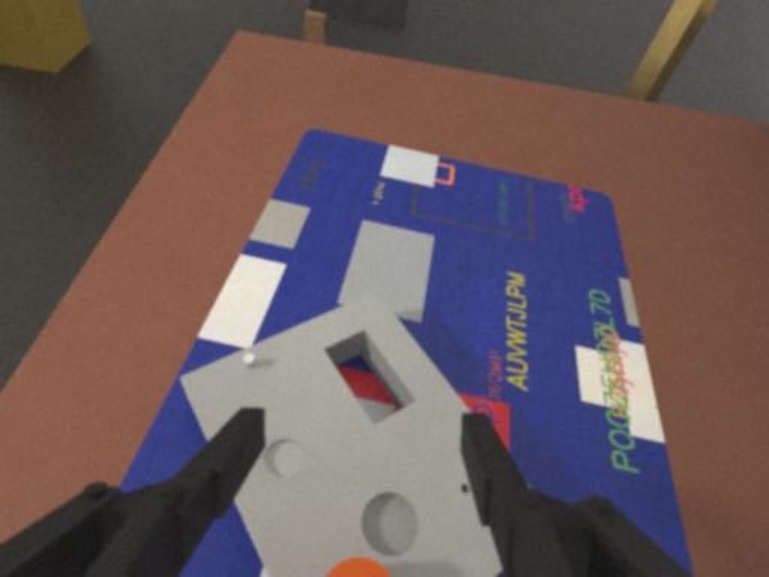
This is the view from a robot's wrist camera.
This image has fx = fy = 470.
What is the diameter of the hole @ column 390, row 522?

28 millimeters.

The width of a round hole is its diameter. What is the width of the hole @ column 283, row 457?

19 millimeters.

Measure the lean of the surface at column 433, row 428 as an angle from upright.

90 degrees.

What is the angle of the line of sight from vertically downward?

40 degrees.

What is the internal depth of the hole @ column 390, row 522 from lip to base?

6 millimeters.

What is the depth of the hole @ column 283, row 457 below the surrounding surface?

3 millimeters.

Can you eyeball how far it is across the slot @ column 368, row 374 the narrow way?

29 millimeters.

